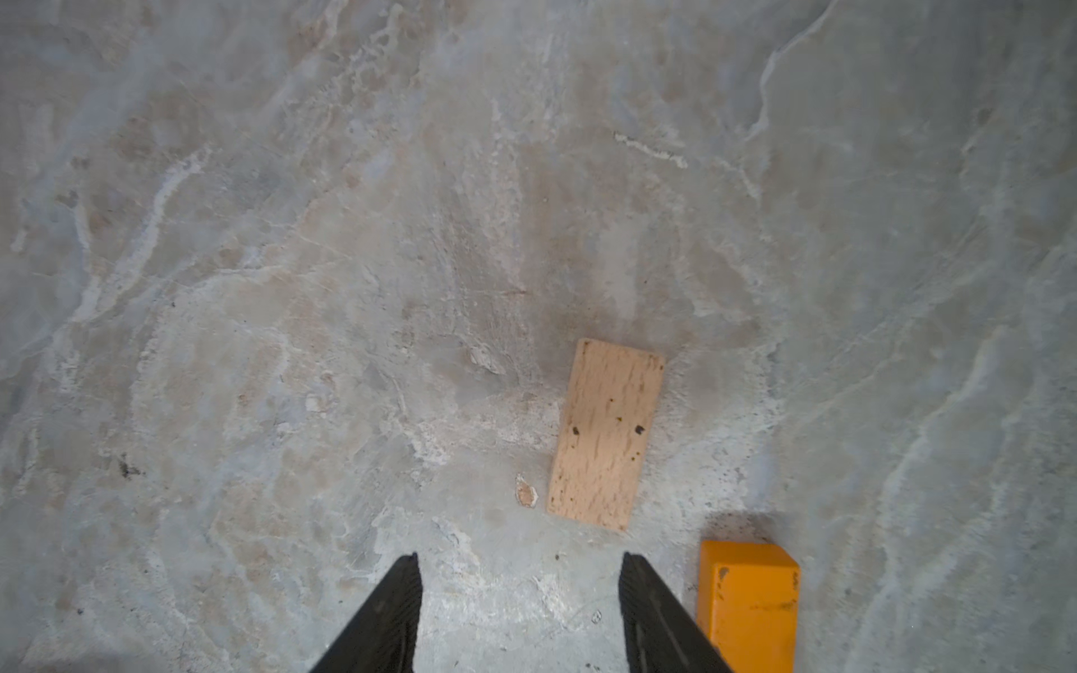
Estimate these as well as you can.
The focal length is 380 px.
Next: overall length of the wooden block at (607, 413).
0.059 m

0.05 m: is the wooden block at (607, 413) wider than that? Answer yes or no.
No

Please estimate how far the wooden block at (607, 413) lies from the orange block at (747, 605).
0.079 m

